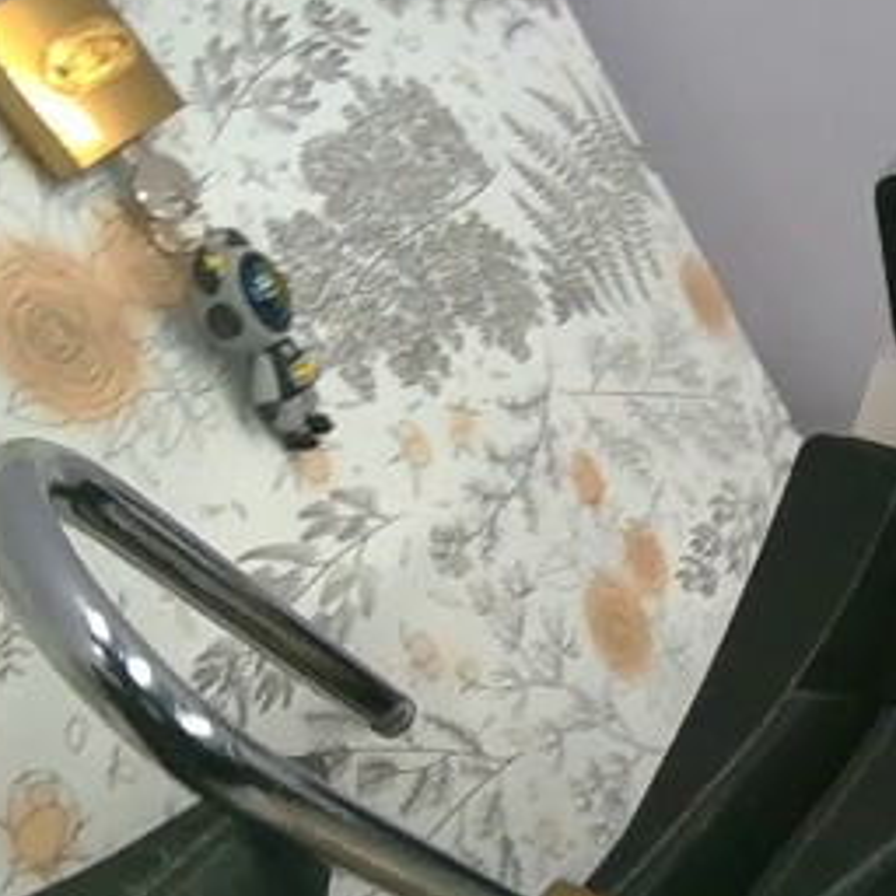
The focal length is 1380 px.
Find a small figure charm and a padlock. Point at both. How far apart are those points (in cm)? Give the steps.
Small figure charm: pixel (239, 299), depth ≈ 34.4 cm
Padlock: pixel (54, 54), depth ≈ 32.3 cm
Difference across the image ≈ 6.6 cm
Depth difference = 34.4 − 32.3 = 2.1 cm
Straight-line distance = √(difference across the image² + depth difference²) = √(6.6² + 2.1²) = 6.9 cm
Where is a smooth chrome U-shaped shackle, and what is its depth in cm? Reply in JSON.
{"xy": [264, 775], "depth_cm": 12.6}
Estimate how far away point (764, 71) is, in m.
0.63
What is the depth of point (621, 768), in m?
0.46
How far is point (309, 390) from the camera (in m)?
0.37
